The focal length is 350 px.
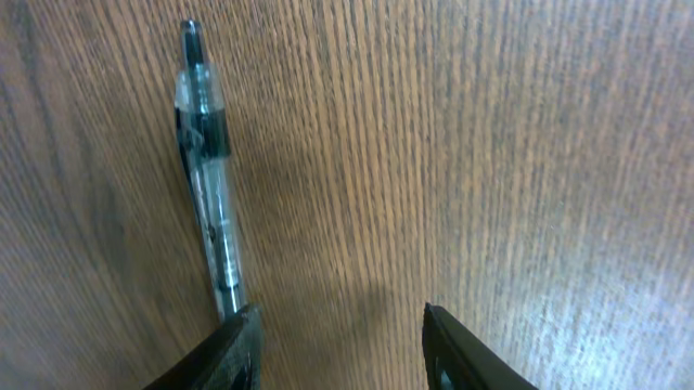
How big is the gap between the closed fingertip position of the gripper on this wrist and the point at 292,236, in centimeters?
3.4

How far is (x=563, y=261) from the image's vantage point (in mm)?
110

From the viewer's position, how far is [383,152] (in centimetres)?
10.0

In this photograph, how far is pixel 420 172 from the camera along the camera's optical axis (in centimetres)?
10.2

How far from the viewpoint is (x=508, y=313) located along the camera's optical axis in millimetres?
120

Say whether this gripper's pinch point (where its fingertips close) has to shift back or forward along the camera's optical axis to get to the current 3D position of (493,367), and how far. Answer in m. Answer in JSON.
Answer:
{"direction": "back", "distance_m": 0.033}

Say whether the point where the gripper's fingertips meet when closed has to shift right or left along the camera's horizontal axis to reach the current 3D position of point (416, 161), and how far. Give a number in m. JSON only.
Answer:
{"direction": "right", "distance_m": 0.021}

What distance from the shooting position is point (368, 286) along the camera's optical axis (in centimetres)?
12.1

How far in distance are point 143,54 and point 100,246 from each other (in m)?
0.072

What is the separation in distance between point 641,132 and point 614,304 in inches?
2.32

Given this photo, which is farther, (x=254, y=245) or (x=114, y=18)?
(x=254, y=245)

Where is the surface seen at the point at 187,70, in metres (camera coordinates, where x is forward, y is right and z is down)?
(0.093, -0.042, -0.033)

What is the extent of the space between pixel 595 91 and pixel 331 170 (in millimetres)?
72

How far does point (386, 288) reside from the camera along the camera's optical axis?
0.121 m

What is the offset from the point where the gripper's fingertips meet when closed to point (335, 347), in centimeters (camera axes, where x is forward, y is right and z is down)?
(4.0, -0.3, 2.4)

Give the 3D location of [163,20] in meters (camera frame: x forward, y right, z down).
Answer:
(0.091, -0.047, -0.046)

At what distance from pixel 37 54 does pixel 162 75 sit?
0.119ft

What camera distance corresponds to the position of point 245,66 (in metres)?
0.094

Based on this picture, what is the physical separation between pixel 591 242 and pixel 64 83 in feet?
0.536

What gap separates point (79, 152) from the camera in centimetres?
11.0

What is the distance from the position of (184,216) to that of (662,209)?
14.5 cm

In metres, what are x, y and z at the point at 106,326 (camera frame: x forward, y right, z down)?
(0.143, -0.097, 0.054)

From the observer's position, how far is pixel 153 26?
0.303ft

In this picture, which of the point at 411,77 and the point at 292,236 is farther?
the point at 292,236
